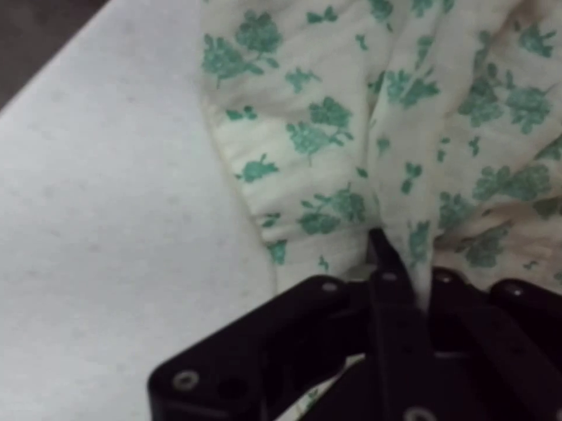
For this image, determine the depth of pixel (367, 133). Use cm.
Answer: The depth is 15.0 cm.
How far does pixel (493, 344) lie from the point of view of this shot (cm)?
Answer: I'd estimate 8.8 cm.
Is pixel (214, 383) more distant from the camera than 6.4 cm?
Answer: Yes
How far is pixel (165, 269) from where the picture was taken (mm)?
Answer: That's 171 mm.
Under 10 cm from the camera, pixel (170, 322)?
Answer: No
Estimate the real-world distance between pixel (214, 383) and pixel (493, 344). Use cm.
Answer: Straight line: 5.8 cm.
